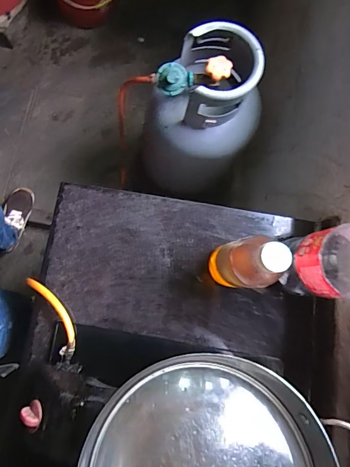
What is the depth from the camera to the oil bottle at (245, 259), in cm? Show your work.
Edge pixels: (207, 266), (292, 258)
True span across the view ≈ 13.9 cm
Apparent span = √((292 − 207)² + (266 − 258)²) = 85 px
Focal length ≈ 360 px
Distance = focal length × true span ÷ apparent span = 360 × 13.9 ÷ 85 = 58.9 cm
